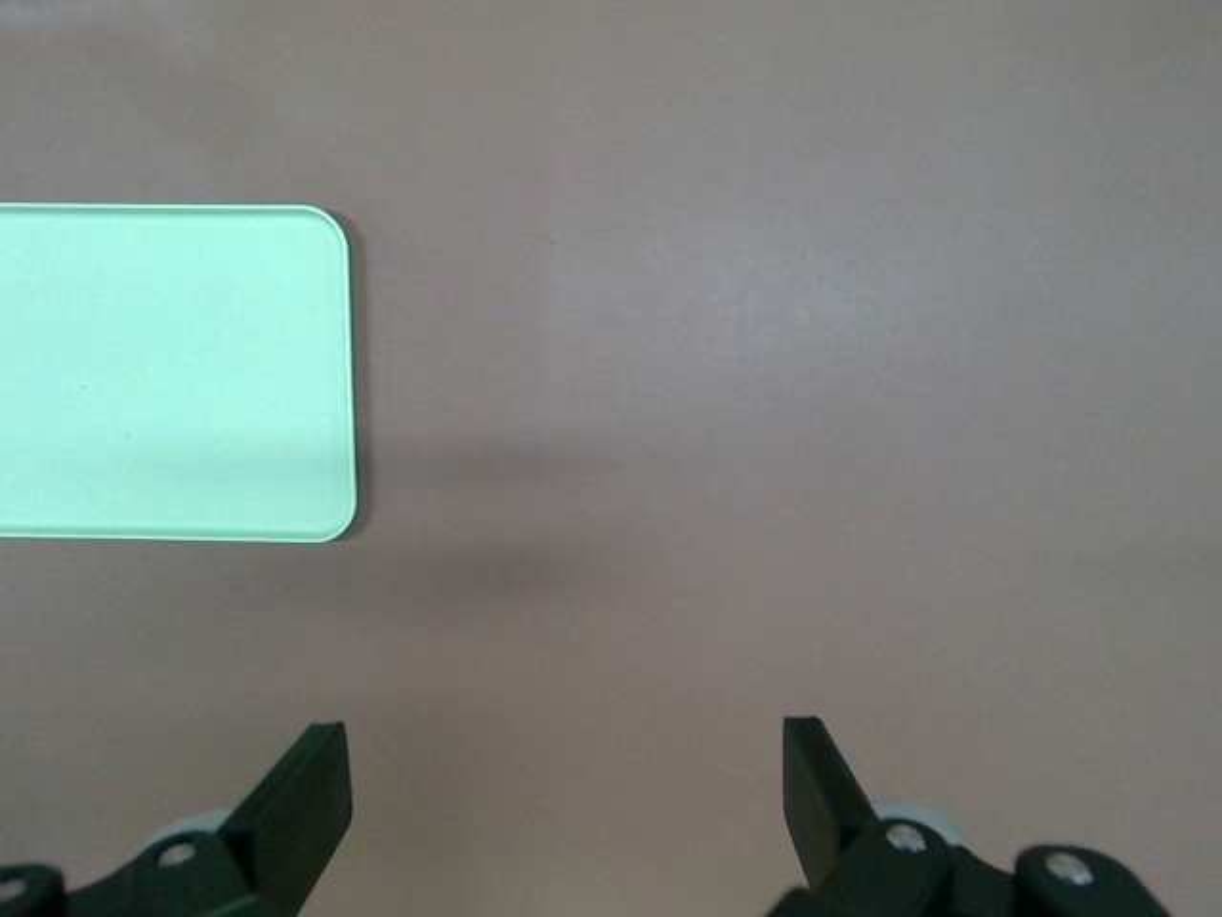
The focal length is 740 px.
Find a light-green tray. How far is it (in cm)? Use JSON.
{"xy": [176, 339], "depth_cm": 58.8}
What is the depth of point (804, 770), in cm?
13.1
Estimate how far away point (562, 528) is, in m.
0.603
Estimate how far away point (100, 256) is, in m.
0.580
